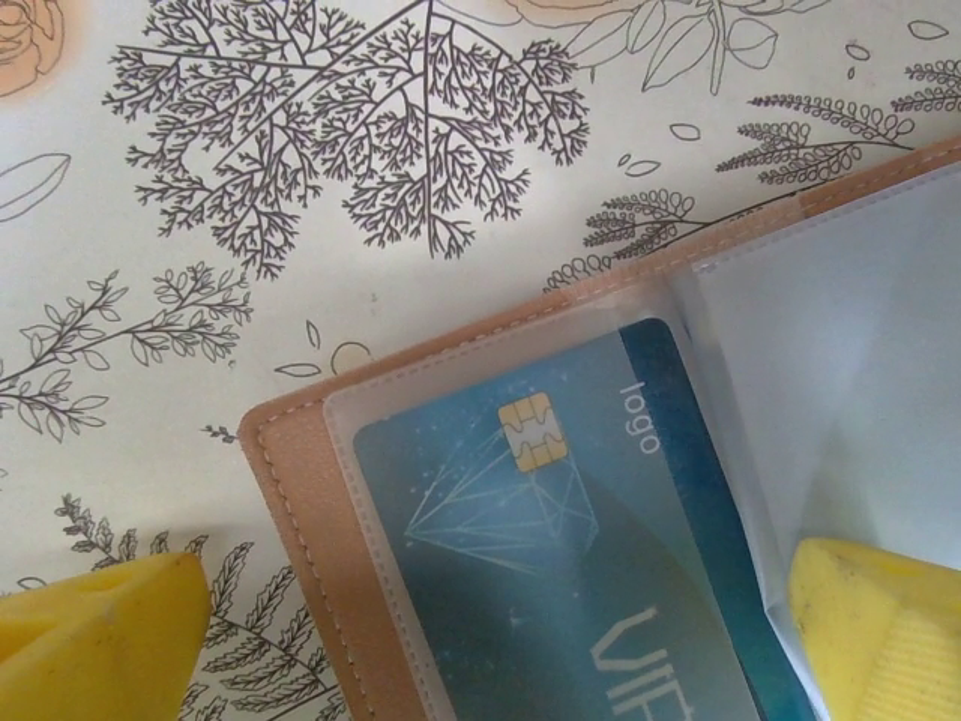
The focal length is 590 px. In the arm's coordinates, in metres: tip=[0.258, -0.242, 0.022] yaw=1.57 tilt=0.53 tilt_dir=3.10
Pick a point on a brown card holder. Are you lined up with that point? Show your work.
Brown card holder: at (286, 434)
Spot straight below the gripper: (496, 570)
Error right in the picture ≈ -0.036 m
Error up in the picture ≈ 0.022 m
Picture right, in the arm's axes = (cos(yaw), sin(yaw)) = (cos(1.57), sin(1.57)) = (0.001, 1.000)
Picture up, in the arm's axes = (-sin(yaw), cos(yaw)) = (-1.000, 0.001)
Move = error right * picture right + error up * picture up = -0.036 * (0.001, 1.000) + 0.022 * (-1.000, 0.001) = (-0.022, -0.036) m
Target = tip + move = (0.258, -0.242) + (-0.022, -0.036) = (0.236, -0.278) m
Distance to move = sqrt((-0.022)^2 + (-0.036)^2) = 0.042 m
Lined up (within 0.02 m)? 0.042 >= 0.02, so no
